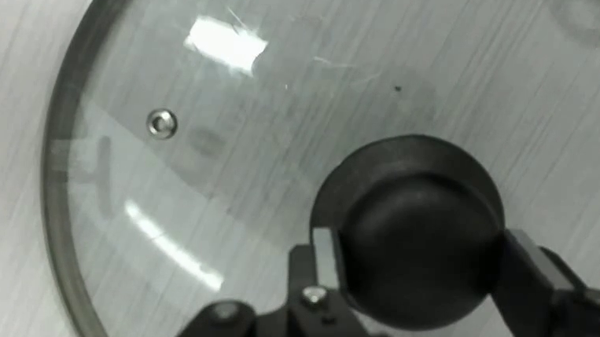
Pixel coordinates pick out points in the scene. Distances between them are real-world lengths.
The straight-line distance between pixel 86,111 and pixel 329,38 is 92 millimetres.
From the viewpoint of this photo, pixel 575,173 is 212 millimetres away.
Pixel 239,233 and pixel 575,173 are 128 millimetres apart.
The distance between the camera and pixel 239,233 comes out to 221 millimetres.
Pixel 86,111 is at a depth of 212 millimetres.
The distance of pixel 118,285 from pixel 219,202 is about 53 millimetres.
